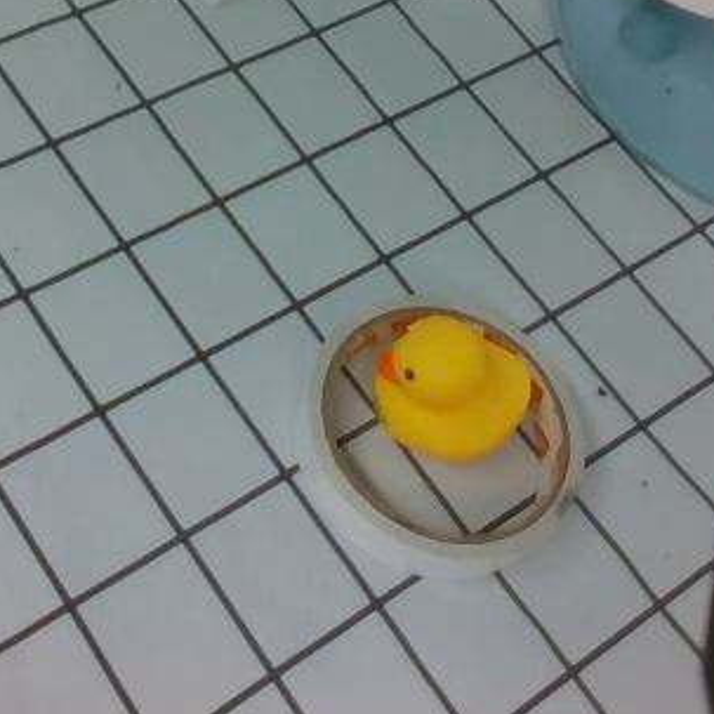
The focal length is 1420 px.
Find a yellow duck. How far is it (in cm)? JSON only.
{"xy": [451, 389], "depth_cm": 44.2}
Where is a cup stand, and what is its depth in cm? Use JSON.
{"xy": [691, 107], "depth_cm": 57.5}
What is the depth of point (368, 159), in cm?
53.1
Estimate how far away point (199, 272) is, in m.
0.489
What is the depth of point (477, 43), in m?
0.575
